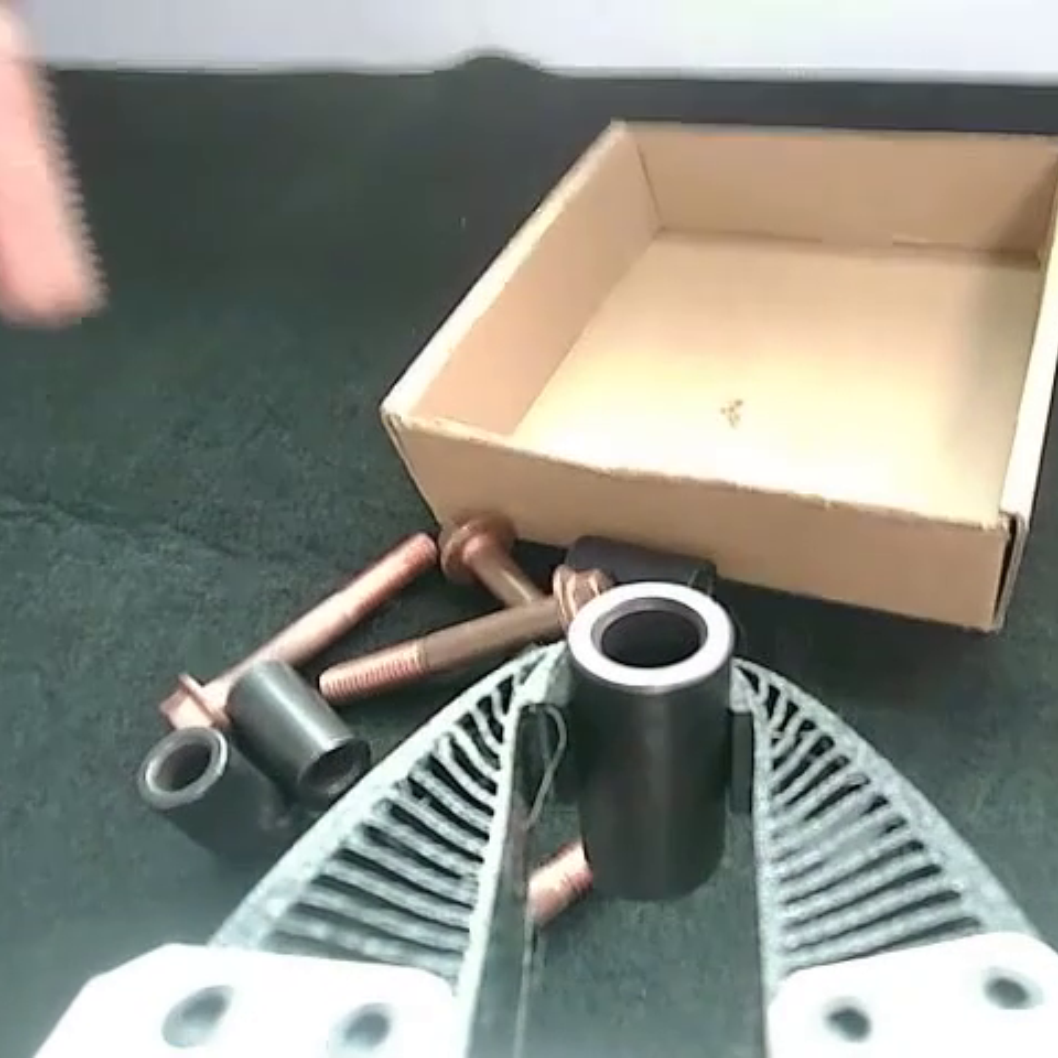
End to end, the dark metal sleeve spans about 42 millimeters.
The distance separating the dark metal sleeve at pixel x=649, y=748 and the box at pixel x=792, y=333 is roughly 228 millimeters.
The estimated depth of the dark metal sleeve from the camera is 114 millimeters.
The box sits 322 millimeters from the camera.
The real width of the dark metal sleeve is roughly 19 millimeters.
